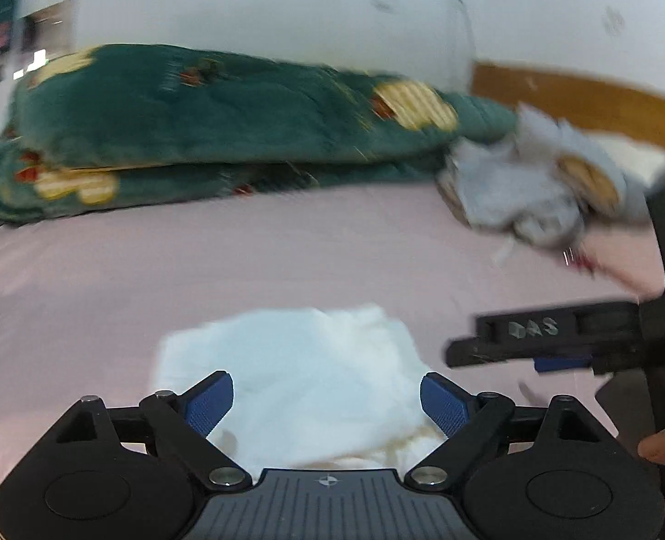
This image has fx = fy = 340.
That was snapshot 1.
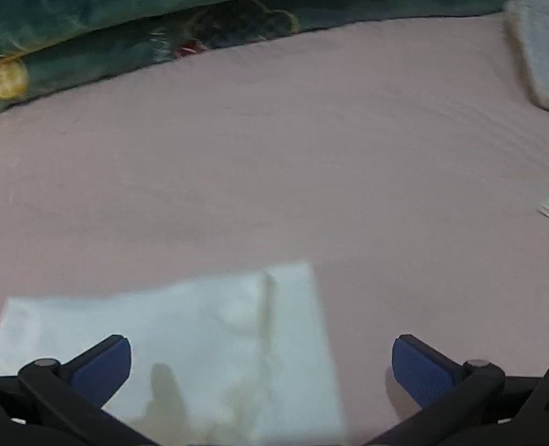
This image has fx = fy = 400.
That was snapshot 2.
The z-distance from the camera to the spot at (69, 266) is 27 cm.
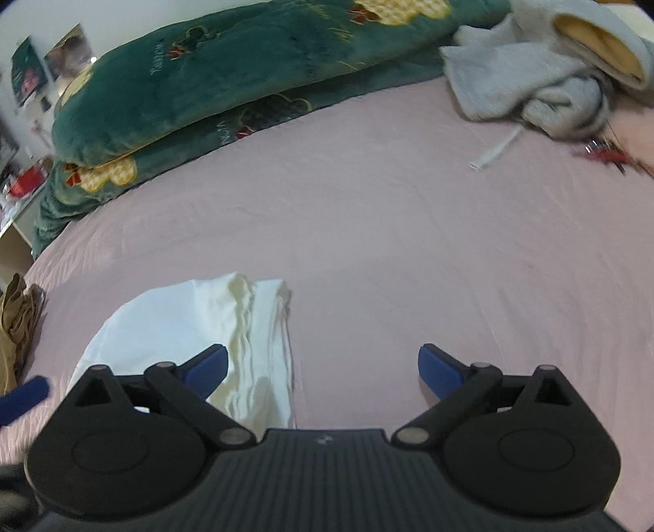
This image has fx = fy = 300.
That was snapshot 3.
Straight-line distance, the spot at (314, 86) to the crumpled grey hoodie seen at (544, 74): 45 cm.
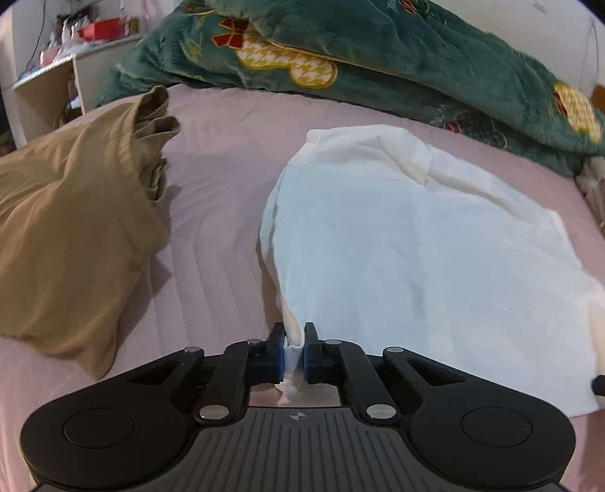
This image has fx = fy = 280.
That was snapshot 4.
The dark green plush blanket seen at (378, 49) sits 39 cm from the camera.
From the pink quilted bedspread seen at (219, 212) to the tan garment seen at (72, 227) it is 13 cm.
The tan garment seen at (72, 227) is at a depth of 11 cm.
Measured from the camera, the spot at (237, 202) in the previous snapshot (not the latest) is 39 cm away.
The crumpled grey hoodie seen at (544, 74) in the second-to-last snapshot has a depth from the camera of 27 cm.
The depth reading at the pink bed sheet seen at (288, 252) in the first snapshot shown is 48 cm.
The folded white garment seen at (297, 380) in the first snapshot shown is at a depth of 25 cm.
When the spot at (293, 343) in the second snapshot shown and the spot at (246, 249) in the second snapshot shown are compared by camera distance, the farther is the spot at (246, 249) in the second snapshot shown.
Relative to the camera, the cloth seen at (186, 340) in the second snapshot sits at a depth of 21 cm.
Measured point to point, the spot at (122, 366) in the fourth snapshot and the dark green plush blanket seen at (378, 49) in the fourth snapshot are 56 cm apart.
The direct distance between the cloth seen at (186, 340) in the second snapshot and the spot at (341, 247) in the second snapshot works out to 11 cm.
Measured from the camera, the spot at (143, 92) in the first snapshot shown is 58 cm away.
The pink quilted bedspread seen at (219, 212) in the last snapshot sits 23 cm from the camera.
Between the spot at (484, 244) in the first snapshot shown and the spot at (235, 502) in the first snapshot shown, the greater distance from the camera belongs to the spot at (484, 244) in the first snapshot shown.
